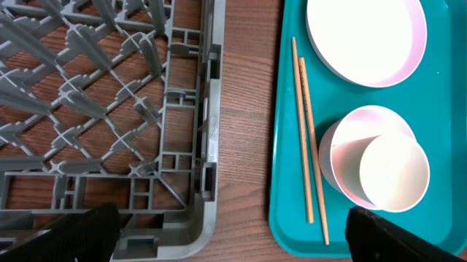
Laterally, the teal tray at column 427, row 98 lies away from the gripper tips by 292 mm right.
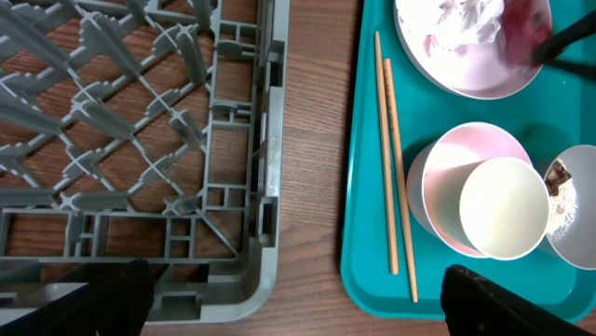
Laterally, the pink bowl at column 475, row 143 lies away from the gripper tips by 169 mm right.
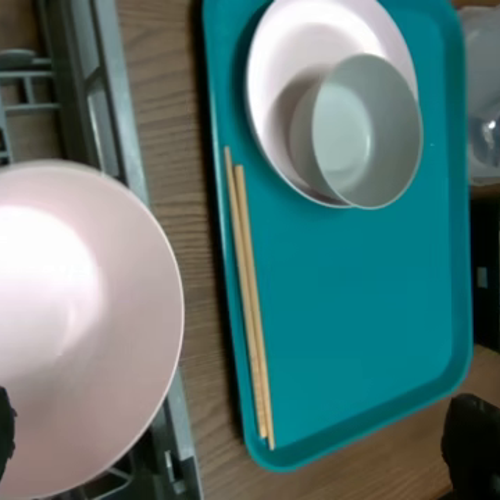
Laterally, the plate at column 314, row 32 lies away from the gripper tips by 70 mm right.
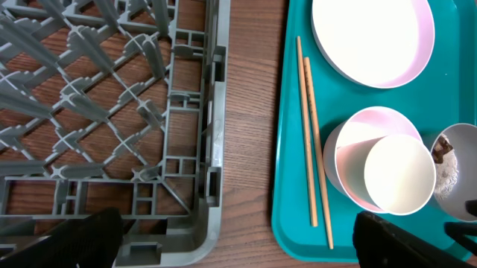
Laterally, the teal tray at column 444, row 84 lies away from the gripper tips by 311 mm right.
